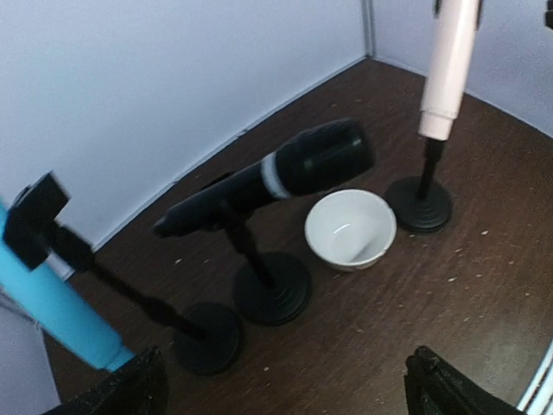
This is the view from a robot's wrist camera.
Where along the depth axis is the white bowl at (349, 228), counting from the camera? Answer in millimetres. ~422 millimetres
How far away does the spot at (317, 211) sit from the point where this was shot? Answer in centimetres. ~40.7 centimetres
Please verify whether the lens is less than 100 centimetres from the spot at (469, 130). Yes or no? yes
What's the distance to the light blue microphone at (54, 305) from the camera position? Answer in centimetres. ~13.4 centimetres
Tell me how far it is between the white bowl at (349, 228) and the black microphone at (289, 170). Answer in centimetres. ~25.9 centimetres
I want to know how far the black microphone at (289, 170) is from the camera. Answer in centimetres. ~18.5 centimetres
